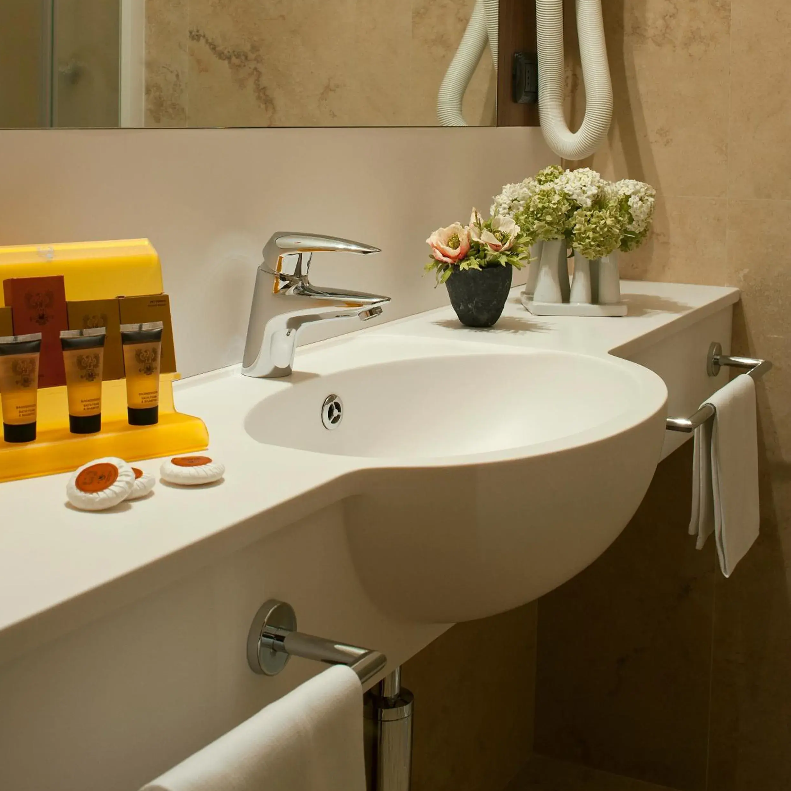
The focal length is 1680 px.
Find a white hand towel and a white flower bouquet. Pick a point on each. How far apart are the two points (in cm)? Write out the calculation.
White hand towel: pixel (728, 475), depth ~ 213.1 cm
White flower bouquet: pixel (580, 209), depth ~ 225.5 cm
Offset in the image plane ~ 38.8 cm
Depth offset = 225.5 - 213.1 = 12.4 cm
Distance = sqrt(offset in the image plane**2 + depth offset**2) = sqrt(38.8**2 + 12.4**2) = 40.7 cm
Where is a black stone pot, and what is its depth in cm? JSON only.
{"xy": [479, 294], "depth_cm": 214.7}
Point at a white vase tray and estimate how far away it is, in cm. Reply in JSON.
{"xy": [571, 309], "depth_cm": 228.3}
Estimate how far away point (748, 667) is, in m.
2.594
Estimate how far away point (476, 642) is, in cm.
258.2
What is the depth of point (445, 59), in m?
2.338
